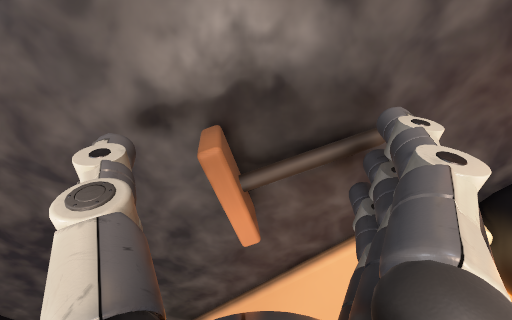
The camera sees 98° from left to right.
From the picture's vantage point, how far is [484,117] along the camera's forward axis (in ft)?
0.63

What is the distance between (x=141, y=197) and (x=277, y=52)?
188 mm

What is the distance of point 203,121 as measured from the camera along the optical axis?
0.618ft

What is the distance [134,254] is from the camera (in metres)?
0.08

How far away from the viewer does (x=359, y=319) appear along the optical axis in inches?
2.70

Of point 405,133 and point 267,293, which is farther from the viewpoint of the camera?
point 267,293

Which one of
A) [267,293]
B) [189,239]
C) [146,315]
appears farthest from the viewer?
[267,293]

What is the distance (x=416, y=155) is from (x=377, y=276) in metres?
0.05

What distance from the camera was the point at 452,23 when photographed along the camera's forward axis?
0.510 ft

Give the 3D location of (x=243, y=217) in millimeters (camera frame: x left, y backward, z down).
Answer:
(10, -180, 46)

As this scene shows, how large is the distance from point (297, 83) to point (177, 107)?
0.10 m

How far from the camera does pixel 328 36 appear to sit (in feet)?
0.52

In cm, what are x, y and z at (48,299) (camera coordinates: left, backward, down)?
(5.8, -6.3, 3.9)

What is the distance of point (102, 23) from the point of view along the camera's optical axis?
150 mm

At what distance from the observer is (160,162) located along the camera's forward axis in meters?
0.21

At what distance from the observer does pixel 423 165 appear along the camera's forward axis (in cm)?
8.2

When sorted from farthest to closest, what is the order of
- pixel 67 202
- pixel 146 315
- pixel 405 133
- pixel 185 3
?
pixel 185 3
pixel 405 133
pixel 67 202
pixel 146 315

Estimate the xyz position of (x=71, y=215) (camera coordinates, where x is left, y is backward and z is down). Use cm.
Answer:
(6.9, -8.4, 2.1)

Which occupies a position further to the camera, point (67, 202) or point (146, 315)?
point (67, 202)

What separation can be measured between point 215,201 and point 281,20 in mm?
171

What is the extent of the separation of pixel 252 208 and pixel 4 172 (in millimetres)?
234

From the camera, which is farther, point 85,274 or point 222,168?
point 222,168
